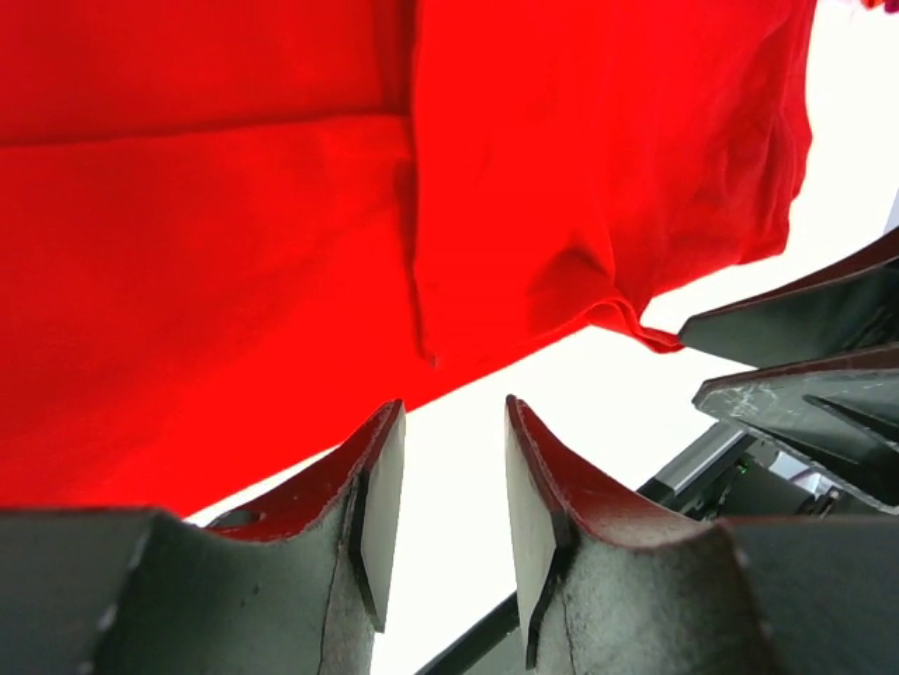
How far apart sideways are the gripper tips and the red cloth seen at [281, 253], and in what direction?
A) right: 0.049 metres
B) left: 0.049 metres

B)

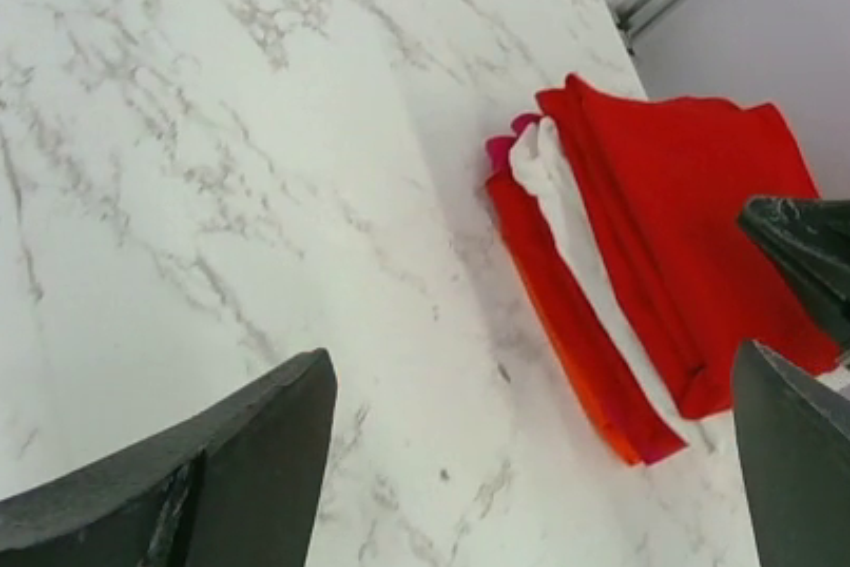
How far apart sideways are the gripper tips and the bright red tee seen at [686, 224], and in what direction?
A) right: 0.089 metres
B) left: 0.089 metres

A)

